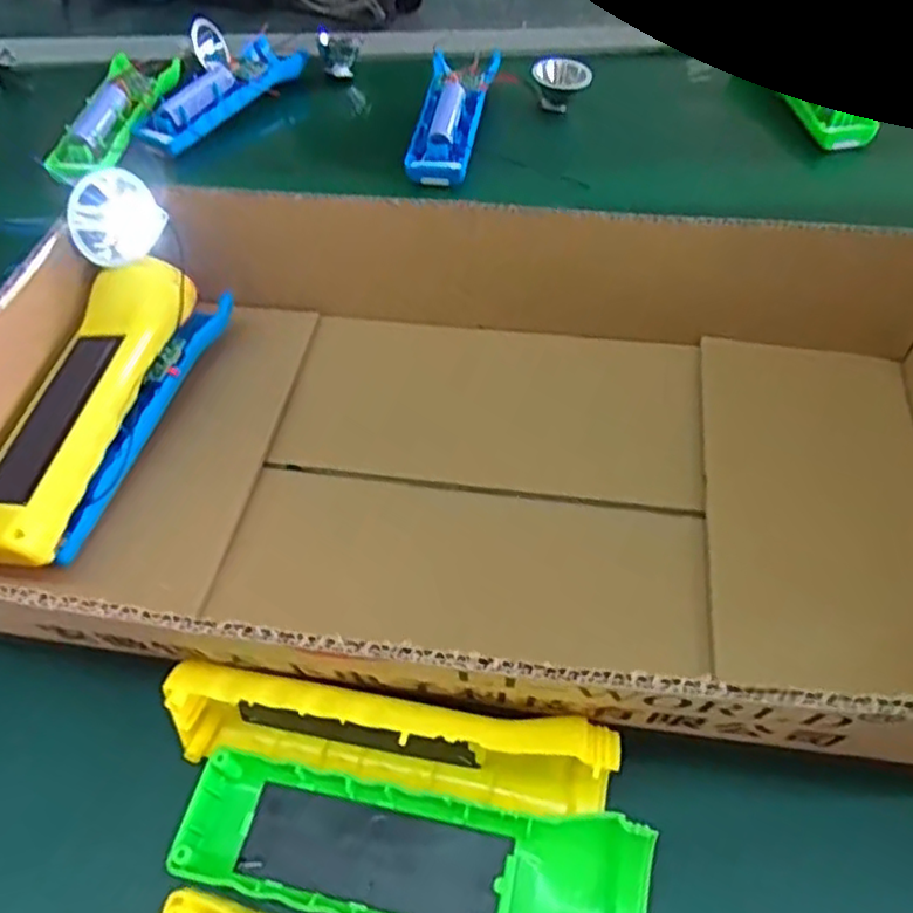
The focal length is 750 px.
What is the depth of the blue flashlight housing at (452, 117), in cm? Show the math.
Endpoints: (493, 52), (456, 186)
True size ~ 10.2 cm
Size in the image = sqrt((493 - 456)**2 + (186 - 52)**2) = 139 px
Depth = focal length * true size / size in the image = 750 * 10.2 / 139 = 55.0 cm
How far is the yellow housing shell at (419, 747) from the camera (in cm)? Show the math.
Endpoints: (162, 700), (619, 770)
True size ~ 15.8 cm
Size in the image = sqrt((619 - 162)**2 + (770 - 700)**2) = 462 px
Depth = focal length * true size / size in the image = 750 * 15.8 / 462 = 25.6 cm
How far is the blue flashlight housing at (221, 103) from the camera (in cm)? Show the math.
Endpoints: (155, 147), (303, 51)
True size ~ 13.6 cm
Size in the image = sqrt((303 - 155)**2 + (147 - 51)**2) = 176 px
Depth = focal length * true size / size in the image = 750 * 13.6 / 176 = 58.0 cm
